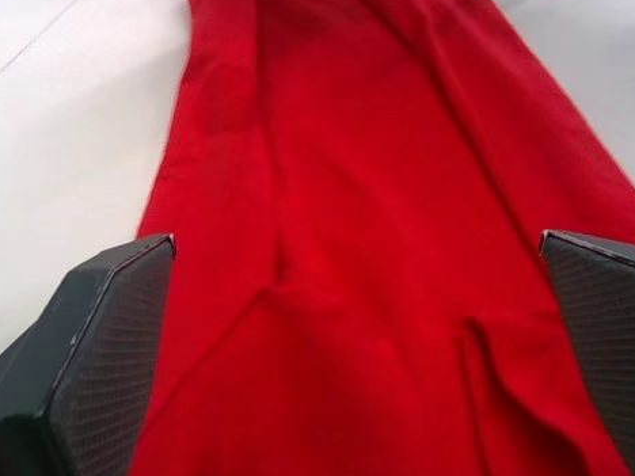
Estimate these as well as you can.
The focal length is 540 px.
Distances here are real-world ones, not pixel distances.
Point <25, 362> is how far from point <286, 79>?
Straight line: 23.4 cm.
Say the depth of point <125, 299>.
The depth is 7.5 cm.
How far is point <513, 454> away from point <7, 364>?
Close to 14.0 cm.
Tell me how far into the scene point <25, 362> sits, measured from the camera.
The depth is 6.0 cm.
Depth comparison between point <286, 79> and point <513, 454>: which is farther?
Point <286, 79> is deeper.
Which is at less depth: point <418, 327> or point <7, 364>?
That would be point <7, 364>.
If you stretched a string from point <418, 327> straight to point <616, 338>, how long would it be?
Close to 10.2 cm.
